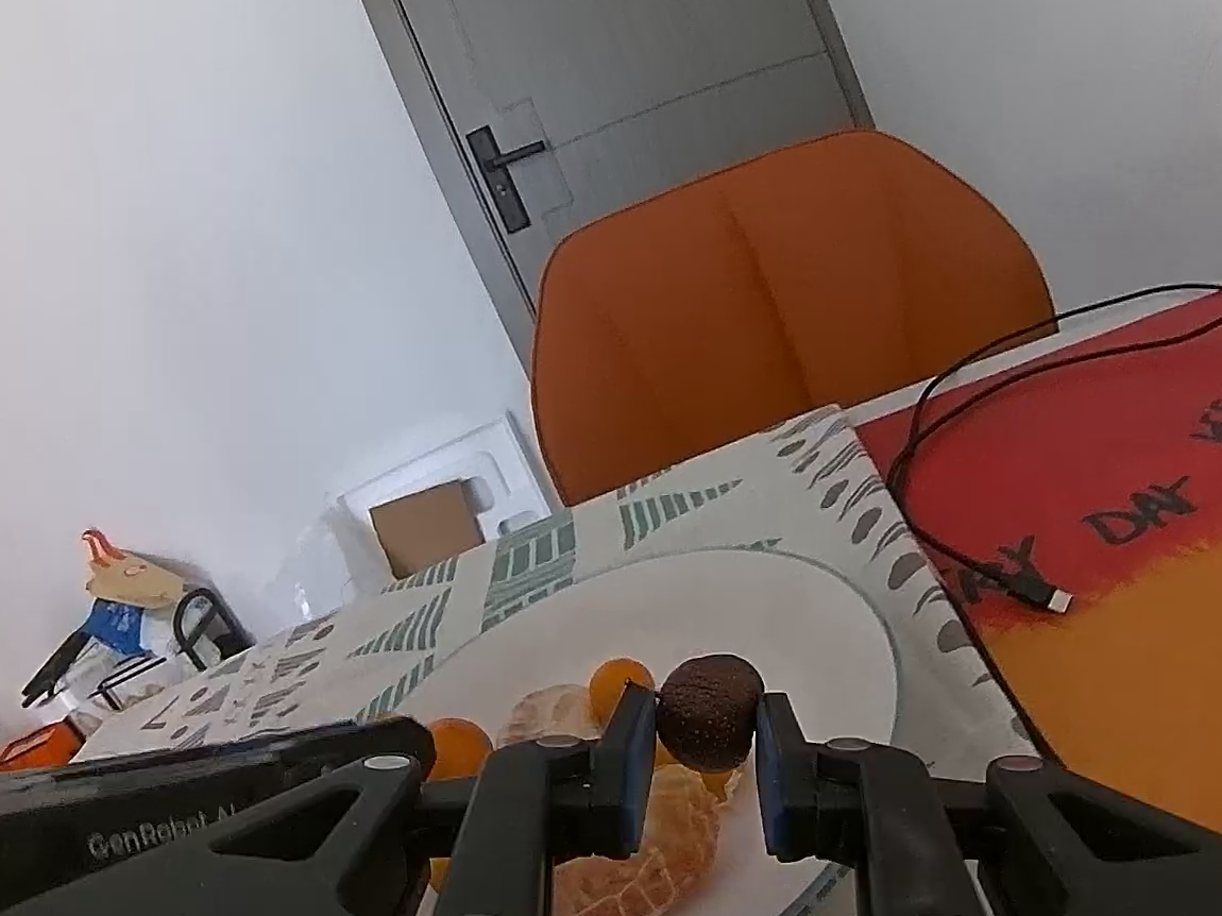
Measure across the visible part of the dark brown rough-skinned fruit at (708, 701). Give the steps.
True span ≈ 2.0 cm
Edges: (692, 769), (719, 656)
Apparent span = √((719 - 692)² + (769 - 656)²) = 116 px
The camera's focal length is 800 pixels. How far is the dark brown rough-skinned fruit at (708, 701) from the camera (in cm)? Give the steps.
Depth = focal length × true span / apparent span = 800 × 2.0 / 116 = 13.8 cm
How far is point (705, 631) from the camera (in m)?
0.296
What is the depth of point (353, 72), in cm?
134.7
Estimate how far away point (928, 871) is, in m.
0.067
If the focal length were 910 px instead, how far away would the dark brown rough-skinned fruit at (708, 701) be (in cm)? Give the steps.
Depth = focal length × true span / apparent span = 910 × 2.0 / 116 = 15.7 cm
